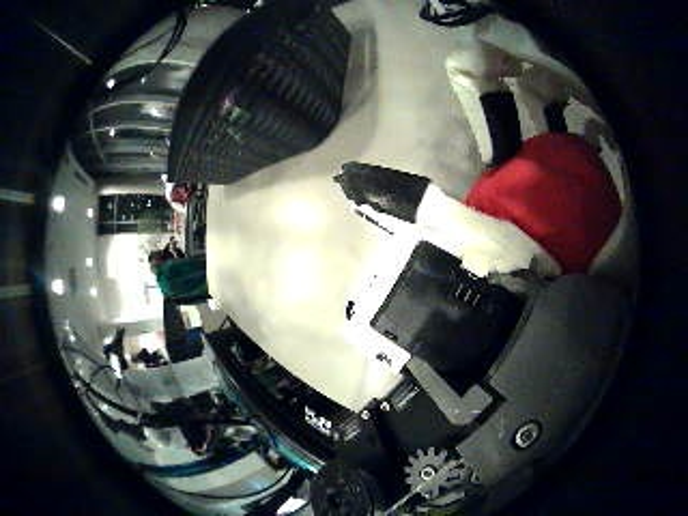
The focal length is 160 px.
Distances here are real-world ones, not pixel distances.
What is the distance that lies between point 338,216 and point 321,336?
0.419 ft

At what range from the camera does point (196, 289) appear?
4.738 ft

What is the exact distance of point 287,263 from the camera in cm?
18.8

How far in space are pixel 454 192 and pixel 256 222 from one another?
0.808 ft

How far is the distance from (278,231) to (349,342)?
0.504ft

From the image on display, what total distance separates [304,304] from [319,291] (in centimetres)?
3.0

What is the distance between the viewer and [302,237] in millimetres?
172

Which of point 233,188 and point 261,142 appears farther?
point 233,188

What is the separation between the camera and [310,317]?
0.171 metres

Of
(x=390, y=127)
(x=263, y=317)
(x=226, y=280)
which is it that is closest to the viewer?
(x=390, y=127)

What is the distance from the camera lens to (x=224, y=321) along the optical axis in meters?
1.237

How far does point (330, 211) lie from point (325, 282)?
6.9cm

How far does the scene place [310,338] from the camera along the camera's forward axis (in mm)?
174

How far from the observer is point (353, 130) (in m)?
0.132

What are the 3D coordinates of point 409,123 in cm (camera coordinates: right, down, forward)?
(5.6, -10.8, 10.4)

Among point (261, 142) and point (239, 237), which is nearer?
point (261, 142)

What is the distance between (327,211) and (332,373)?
0.581ft

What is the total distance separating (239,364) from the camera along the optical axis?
0.297 m

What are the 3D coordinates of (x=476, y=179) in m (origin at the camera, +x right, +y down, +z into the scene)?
(0.092, -0.051, 0.083)

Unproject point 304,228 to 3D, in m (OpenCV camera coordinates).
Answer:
(-0.040, -0.027, 0.170)

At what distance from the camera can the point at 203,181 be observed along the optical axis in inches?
9.13

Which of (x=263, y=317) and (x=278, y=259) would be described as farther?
(x=263, y=317)

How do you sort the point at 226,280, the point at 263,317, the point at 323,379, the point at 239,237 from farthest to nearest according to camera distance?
the point at 226,280 > the point at 239,237 > the point at 263,317 > the point at 323,379
